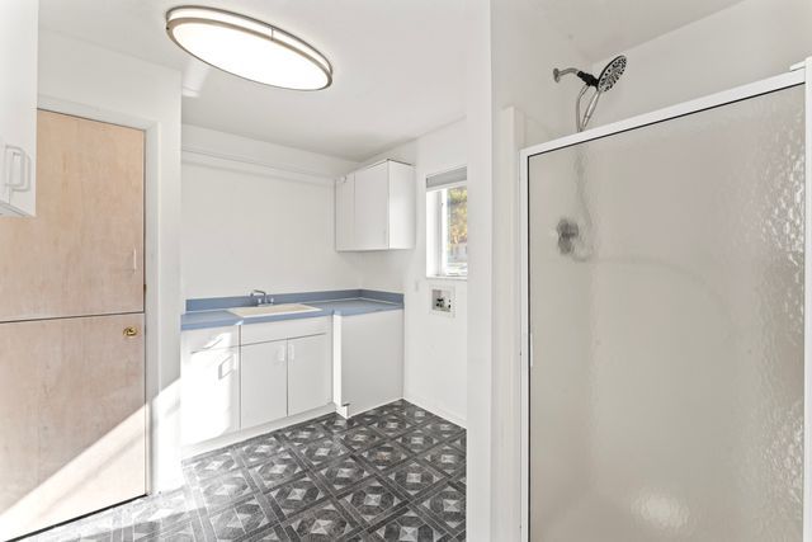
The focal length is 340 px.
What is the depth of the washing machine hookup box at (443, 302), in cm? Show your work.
Endpoints: (442, 288), (442, 312)
Real span: about 20.0 cm
Span in pixels = 312 - 288 = 24 px
Depth = focal length * real span / span in pixels = 340 * 20.0 / 24 = 283.3 cm
